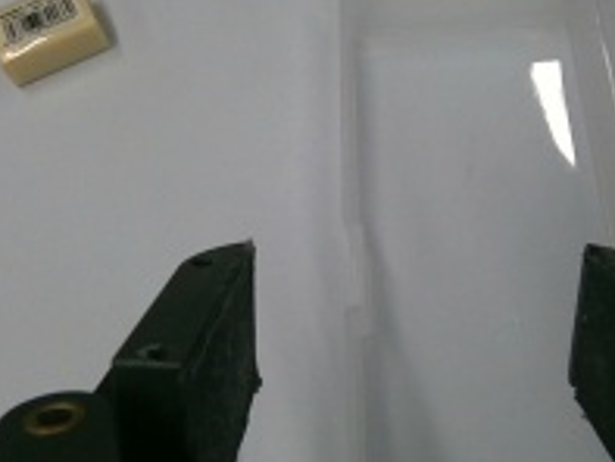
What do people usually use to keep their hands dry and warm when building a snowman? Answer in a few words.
Waterproof gloves or mittens

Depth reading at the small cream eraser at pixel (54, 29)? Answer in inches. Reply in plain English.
Roughly 8.4 inches.

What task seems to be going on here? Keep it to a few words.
Unclear, perhaps a gripper about to pick something up

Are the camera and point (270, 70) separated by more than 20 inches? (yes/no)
no

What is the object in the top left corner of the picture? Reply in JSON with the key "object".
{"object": "small cream-coloured block with a barcode-like label"}

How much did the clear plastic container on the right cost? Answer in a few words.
Can't tell from the photo.

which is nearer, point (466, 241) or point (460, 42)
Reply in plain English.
Point (466, 241), I think.

